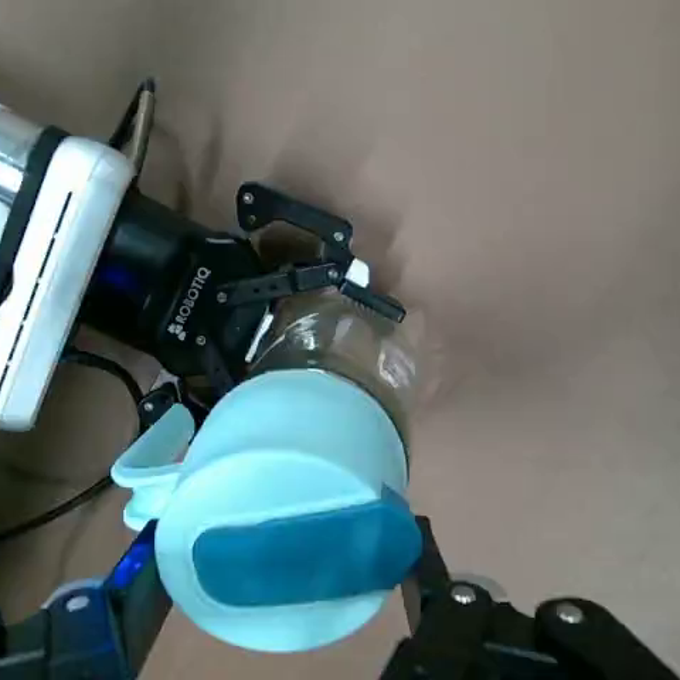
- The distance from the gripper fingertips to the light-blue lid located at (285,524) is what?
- About 1.5 in from the light-blue lid located at (285,524).
